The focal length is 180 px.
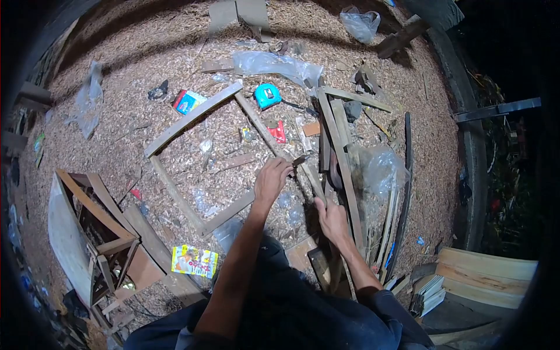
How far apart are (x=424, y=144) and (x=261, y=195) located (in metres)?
0.889

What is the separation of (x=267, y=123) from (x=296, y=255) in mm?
438

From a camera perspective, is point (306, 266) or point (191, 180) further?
point (306, 266)

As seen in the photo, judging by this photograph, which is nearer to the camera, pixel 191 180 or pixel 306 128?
pixel 191 180

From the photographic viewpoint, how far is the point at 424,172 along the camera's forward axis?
711mm

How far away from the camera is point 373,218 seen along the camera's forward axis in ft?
2.000

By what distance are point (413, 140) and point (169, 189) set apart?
1.036m

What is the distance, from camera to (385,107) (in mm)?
619

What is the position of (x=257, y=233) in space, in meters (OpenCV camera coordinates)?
(-0.041, 0.128, 0.384)

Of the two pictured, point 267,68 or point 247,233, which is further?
point 267,68

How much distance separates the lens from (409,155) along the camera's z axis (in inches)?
25.56

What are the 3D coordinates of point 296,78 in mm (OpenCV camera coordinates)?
(71, -329, 545)

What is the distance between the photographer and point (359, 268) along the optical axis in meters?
0.348

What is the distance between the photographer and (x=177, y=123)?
0.448m

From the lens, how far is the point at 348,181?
51.2 cm

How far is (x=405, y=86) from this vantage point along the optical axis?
657 mm

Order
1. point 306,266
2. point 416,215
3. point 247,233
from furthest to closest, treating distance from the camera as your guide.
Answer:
point 416,215 > point 306,266 > point 247,233

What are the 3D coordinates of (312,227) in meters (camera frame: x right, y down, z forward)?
(0.120, 0.170, 0.560)

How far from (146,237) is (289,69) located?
73.2 cm

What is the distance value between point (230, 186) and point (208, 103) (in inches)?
10.03

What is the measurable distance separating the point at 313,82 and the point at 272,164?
1.148 ft

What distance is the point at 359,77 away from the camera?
0.578m

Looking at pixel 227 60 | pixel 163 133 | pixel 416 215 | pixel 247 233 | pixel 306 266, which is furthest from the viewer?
pixel 416 215
